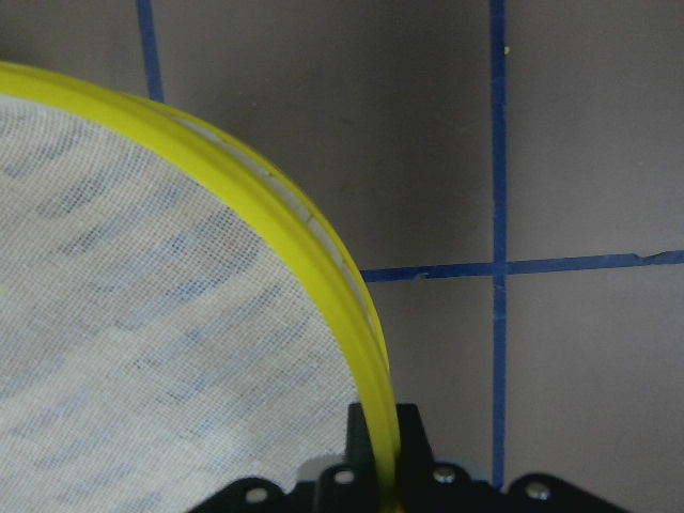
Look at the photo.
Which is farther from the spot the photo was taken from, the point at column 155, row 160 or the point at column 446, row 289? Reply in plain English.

the point at column 446, row 289

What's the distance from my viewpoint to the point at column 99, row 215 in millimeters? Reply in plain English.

Depth: 140mm.

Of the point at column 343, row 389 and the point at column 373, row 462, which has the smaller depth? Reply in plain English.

That would be the point at column 373, row 462.

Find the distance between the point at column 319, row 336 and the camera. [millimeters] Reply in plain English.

The camera is 147mm from the point at column 319, row 336.

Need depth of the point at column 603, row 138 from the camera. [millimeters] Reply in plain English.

It's 349mm away.

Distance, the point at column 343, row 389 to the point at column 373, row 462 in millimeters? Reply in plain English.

My estimate is 29mm.

